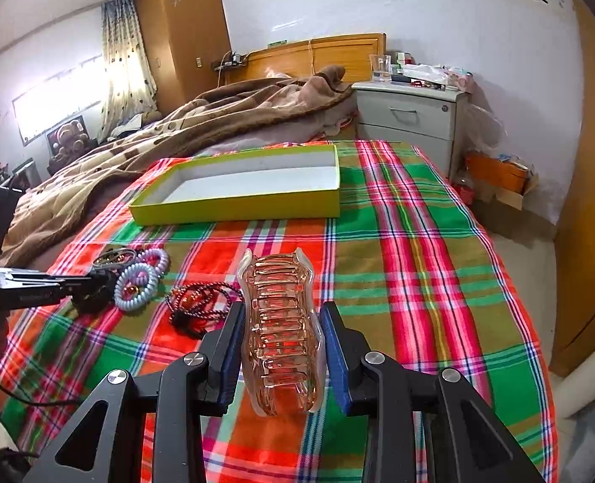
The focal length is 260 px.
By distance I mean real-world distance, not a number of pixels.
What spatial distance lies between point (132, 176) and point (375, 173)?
0.582 metres

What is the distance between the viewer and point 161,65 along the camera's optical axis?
1713 millimetres

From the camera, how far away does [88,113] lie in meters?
1.652

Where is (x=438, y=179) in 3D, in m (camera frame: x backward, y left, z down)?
(-0.322, -0.202, -0.087)

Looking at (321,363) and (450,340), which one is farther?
(450,340)

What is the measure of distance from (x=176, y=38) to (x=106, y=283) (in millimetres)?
2227

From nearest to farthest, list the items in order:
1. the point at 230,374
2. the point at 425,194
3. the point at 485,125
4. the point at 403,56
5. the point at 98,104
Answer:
the point at 230,374 → the point at 425,194 → the point at 485,125 → the point at 403,56 → the point at 98,104

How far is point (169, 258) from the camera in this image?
253 millimetres

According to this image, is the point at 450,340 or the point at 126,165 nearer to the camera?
the point at 450,340

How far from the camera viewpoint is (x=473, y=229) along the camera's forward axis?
233 millimetres

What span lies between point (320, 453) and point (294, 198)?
0.228 meters

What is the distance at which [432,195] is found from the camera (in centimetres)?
29.2

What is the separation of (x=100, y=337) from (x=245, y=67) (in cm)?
213.7

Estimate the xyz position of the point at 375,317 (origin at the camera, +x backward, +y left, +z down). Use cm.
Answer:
(-17.6, -5.7, 5.4)

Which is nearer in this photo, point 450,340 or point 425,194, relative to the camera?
point 450,340

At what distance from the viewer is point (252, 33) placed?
1576 mm

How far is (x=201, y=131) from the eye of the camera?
68.9 centimetres

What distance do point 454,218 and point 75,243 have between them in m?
0.537

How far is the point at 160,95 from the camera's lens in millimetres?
2029

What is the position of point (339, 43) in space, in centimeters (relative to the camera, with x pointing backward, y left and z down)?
(-111.6, -25.1, -109.9)

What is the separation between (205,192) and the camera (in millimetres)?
366

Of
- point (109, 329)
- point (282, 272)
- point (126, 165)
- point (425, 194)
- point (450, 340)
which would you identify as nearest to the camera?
point (282, 272)

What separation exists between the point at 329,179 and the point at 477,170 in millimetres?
906
